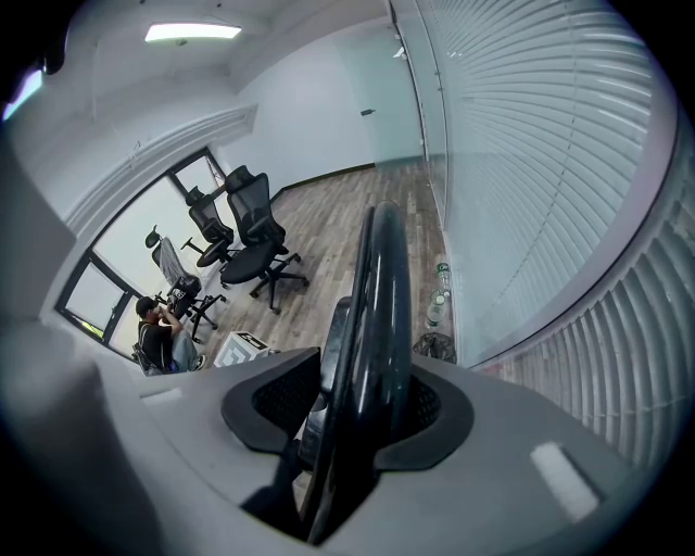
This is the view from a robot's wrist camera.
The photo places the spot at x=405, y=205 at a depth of 175 centimetres.
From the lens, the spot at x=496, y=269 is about 40 centimetres away.
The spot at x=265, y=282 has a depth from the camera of 147 centimetres.
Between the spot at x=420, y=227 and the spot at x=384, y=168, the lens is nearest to the spot at x=420, y=227.
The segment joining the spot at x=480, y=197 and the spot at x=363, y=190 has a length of 205 centimetres.
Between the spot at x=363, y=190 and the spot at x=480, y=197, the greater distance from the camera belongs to the spot at x=363, y=190.
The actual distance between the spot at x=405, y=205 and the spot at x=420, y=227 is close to 44 centimetres.
